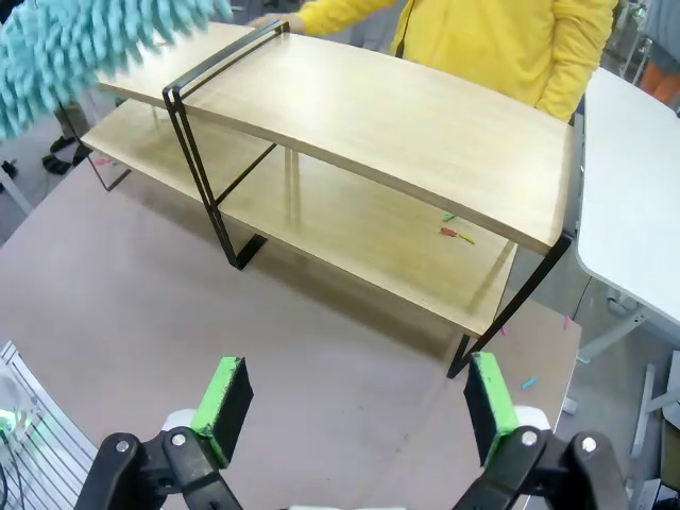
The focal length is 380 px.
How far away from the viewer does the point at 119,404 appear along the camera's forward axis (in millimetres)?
517

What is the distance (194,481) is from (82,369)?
0.638m

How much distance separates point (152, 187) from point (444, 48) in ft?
2.185

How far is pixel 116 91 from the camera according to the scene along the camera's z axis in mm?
410

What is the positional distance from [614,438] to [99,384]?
188.7 centimetres

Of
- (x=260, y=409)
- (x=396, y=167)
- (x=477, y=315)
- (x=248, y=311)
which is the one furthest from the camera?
(x=248, y=311)

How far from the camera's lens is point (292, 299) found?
62.9cm

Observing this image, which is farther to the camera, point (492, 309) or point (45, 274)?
point (45, 274)

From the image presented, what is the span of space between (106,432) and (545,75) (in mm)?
960

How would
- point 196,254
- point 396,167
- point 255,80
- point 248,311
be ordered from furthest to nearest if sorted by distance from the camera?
point 196,254, point 248,311, point 255,80, point 396,167

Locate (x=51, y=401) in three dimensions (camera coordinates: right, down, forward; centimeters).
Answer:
(-51.0, 24.4, 50.5)

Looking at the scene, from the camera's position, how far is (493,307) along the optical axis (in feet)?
1.457

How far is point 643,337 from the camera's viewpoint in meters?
1.528

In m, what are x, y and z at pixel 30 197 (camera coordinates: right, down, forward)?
(-1.827, -0.385, 1.700)

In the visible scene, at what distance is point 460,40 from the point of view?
587mm

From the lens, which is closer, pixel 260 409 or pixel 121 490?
pixel 121 490

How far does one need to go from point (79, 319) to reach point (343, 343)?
0.492 meters

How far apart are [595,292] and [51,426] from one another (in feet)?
6.996

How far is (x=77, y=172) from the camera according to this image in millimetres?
796

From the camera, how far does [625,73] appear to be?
2.443m

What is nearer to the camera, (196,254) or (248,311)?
(248,311)

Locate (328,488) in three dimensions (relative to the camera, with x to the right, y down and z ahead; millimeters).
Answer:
(-17, 314, 469)

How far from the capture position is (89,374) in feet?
1.768
